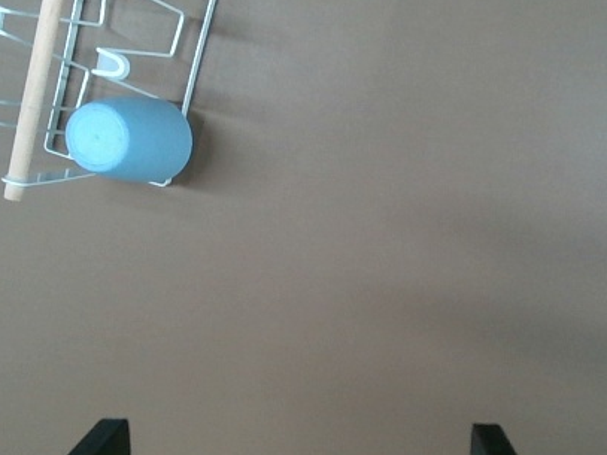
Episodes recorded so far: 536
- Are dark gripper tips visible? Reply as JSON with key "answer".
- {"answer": "yes"}
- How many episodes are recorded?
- 536 episodes
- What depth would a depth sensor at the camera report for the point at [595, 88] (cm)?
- About 55.3 cm.
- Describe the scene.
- A white wire rack with a pale wooden rod sits in the upper left, holding a blue cup on its side. The rest of the view is mostly a plain greyish-brown surface with soft shadows. Two dark gripper tips show at the bottom edge.
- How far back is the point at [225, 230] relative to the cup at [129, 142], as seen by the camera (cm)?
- Approximately 16.2 cm.
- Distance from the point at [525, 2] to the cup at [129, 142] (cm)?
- Straight line: 39.0 cm.
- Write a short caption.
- A blue cup lies sideways on a white wire rack with a wooden rod.
